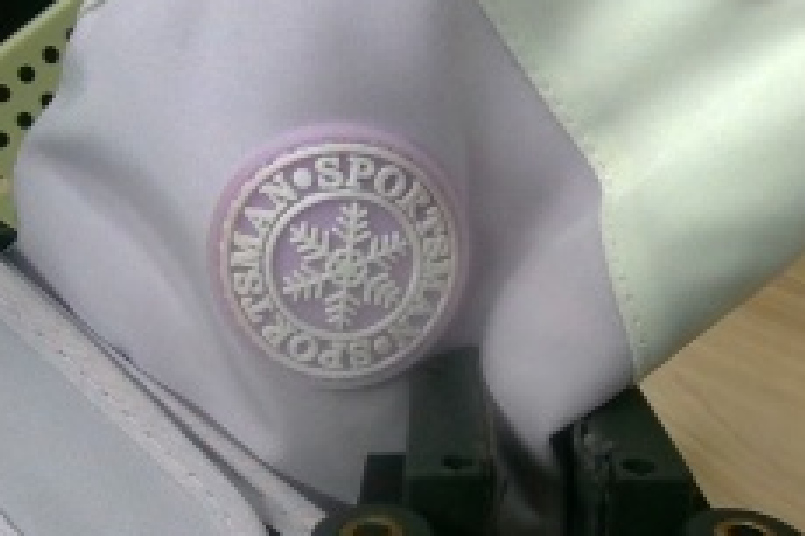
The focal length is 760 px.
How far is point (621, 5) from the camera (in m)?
0.08
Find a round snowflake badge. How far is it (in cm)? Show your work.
Location: (341, 257)
Edge pixels: (229, 201), (448, 311)
Apparent span = √((448 − 229)² + (311 − 201)²) = 245 px
Real span ≈ 2.7 cm
Distance = focal length × real span / apparent span = 760 × 2.7 / 245 = 8.4 cm
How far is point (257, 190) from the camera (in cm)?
8.1
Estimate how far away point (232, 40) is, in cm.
7.9
